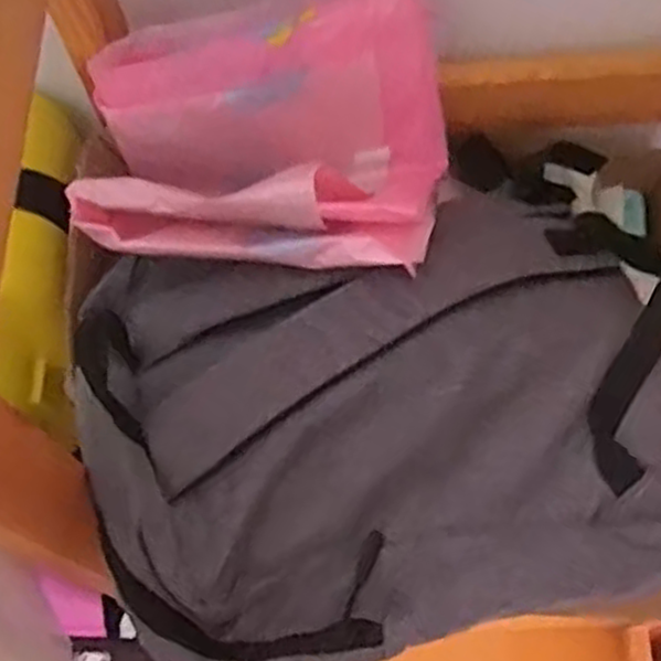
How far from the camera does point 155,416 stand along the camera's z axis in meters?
0.54

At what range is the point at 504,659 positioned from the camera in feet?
3.13

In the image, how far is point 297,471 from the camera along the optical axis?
52.8 cm

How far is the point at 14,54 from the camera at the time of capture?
439 mm

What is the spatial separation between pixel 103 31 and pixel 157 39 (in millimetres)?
58

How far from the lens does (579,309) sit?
1.913 ft

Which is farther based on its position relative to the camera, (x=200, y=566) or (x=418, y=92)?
(x=418, y=92)

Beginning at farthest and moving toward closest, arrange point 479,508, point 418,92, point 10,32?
1. point 418,92
2. point 479,508
3. point 10,32

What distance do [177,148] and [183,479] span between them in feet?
0.84

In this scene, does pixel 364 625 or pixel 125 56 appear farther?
pixel 125 56

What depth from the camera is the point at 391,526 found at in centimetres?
55.1

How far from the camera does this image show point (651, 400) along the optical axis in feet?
1.86

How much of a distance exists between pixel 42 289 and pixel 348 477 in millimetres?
323

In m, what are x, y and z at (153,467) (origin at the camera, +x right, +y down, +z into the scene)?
(-0.110, 0.086, 0.526)

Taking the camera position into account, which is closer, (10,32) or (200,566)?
(10,32)

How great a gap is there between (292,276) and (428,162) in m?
0.19

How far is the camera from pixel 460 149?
2.442 feet

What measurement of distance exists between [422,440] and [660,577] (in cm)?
18.4

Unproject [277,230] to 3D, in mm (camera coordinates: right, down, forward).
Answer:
(-36, -68, 568)

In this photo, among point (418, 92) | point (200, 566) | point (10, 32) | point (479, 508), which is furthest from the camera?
point (418, 92)

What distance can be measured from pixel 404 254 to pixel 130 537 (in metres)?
0.25

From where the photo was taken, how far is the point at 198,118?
604 mm

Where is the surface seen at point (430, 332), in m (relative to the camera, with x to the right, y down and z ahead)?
(0.066, 0.001, 0.558)
